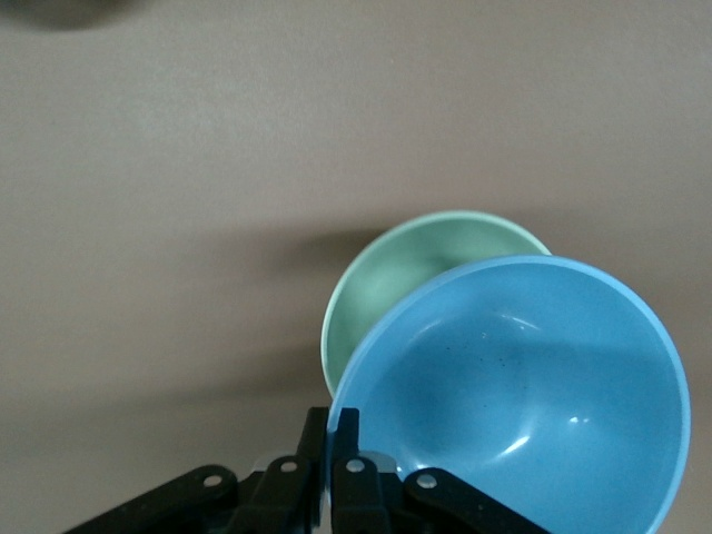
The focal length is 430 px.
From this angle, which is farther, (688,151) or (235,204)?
(688,151)

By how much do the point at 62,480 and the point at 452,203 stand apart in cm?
29.8

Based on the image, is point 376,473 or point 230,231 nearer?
point 376,473

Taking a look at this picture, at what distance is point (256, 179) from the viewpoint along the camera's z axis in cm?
24.3

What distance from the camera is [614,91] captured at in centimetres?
25.6

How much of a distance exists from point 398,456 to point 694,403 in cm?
27.4

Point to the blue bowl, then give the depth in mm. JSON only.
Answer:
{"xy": [523, 389], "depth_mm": 182}

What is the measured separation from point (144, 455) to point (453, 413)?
207 millimetres

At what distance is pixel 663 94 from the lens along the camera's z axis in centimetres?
26.0

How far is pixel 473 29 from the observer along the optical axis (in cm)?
23.8

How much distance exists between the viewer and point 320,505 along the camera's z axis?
0.443 feet

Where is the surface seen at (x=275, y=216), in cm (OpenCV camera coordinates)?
(-4.8, -3.2, 24.9)

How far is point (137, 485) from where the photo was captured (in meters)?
0.277

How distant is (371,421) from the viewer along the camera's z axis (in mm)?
171

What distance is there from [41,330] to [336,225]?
181mm

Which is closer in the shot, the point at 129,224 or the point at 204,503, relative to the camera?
the point at 204,503

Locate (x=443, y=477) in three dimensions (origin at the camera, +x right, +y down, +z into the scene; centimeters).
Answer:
(2.2, 5.3, 11.1)

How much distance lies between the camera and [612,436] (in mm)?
170

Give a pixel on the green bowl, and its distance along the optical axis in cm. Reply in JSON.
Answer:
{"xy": [412, 268], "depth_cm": 25.0}
